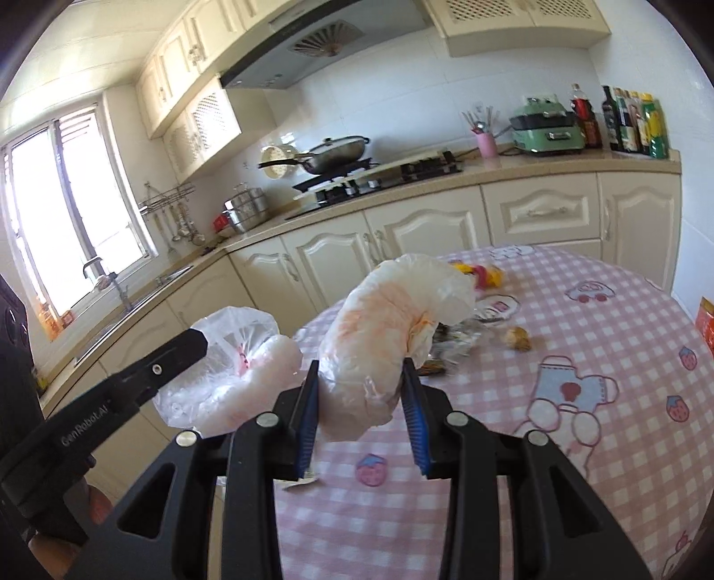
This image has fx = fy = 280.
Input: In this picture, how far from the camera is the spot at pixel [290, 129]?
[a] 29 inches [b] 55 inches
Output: [b]
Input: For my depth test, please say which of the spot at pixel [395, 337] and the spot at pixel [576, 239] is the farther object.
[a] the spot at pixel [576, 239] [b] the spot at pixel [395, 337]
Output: [a]
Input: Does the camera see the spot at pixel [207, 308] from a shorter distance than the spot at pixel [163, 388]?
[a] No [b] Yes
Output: [a]
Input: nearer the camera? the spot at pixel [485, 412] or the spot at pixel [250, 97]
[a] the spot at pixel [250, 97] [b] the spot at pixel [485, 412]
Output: [b]
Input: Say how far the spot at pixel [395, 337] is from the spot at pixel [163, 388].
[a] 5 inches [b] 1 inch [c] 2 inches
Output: [a]
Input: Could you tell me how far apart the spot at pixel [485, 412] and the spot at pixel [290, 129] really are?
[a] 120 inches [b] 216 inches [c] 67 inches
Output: [c]
